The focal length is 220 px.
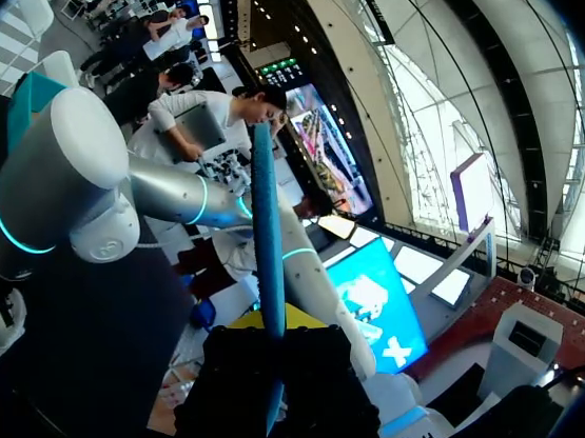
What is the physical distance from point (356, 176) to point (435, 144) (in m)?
2.809

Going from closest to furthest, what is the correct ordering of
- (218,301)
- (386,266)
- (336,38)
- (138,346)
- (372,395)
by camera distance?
(372,395) < (138,346) < (386,266) < (218,301) < (336,38)

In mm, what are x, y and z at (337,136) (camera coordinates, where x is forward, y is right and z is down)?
(6802, 1492, -2677)

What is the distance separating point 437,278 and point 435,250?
3.053m

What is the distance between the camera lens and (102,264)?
47.3 centimetres

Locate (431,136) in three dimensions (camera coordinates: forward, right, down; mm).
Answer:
(4922, 3821, -2233)

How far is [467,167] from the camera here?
58.97 inches

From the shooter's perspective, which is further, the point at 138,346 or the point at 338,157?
the point at 338,157

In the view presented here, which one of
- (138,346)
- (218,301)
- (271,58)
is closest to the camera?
(138,346)

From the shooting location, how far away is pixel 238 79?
663.2 centimetres

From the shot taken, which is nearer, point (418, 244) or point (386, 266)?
point (386, 266)

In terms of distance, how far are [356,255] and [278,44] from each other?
8.211 meters

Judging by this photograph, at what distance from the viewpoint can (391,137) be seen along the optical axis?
585.7 cm

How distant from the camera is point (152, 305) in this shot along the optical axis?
24.53 inches

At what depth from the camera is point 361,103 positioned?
560.8 centimetres

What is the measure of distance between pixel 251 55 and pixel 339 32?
3438mm

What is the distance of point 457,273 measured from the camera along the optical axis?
2.203 m

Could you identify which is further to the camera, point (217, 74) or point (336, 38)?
point (217, 74)

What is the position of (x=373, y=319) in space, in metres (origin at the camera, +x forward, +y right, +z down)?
(1.300, 0.543, 0.661)

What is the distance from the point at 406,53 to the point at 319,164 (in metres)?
4.478

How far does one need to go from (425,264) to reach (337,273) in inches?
91.17

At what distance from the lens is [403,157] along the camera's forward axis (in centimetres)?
595.5

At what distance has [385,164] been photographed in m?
6.020
